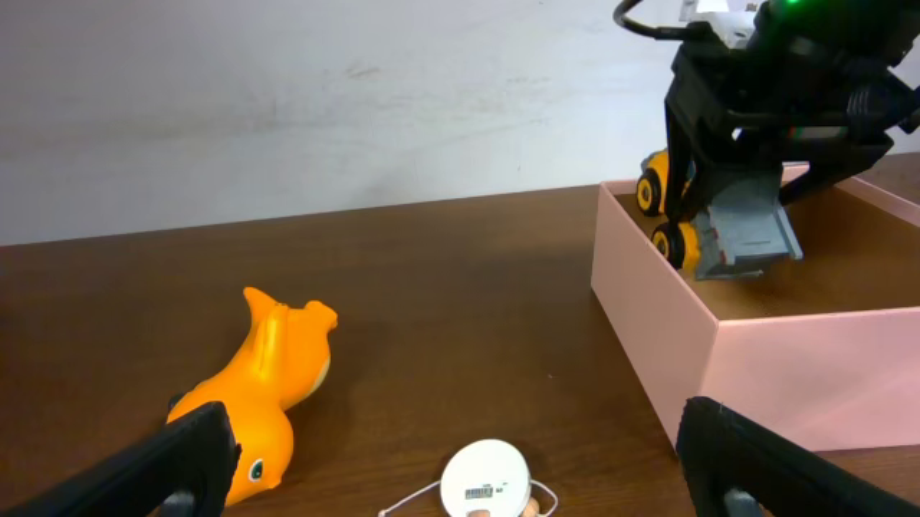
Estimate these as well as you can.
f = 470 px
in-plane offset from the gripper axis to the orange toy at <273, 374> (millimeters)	left: 112 and down: 112
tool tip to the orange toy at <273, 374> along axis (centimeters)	14.8
